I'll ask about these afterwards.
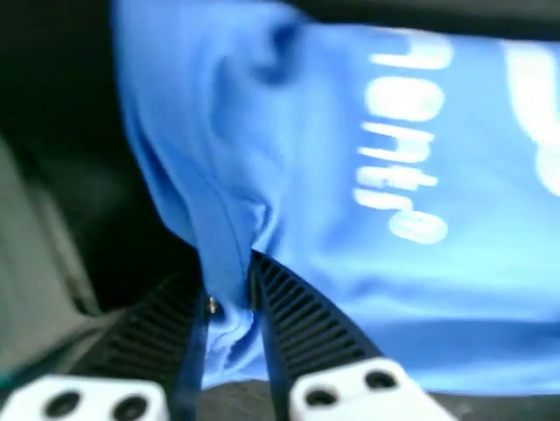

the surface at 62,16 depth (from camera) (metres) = 0.12
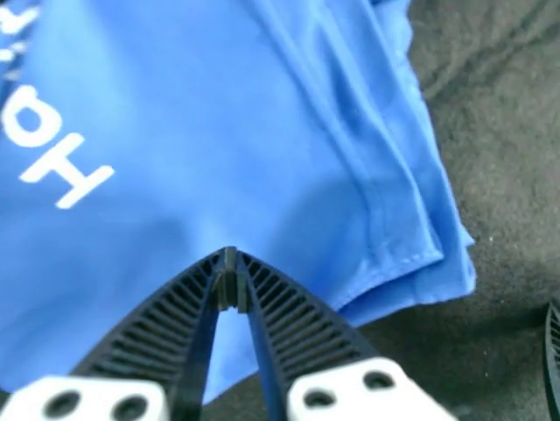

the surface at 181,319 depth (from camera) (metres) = 0.09
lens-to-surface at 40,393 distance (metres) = 0.07
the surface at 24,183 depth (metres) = 0.15
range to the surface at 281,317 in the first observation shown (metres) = 0.10
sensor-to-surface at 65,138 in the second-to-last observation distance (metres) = 0.13
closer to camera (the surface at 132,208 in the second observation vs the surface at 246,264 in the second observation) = surface at 246,264 in the second observation
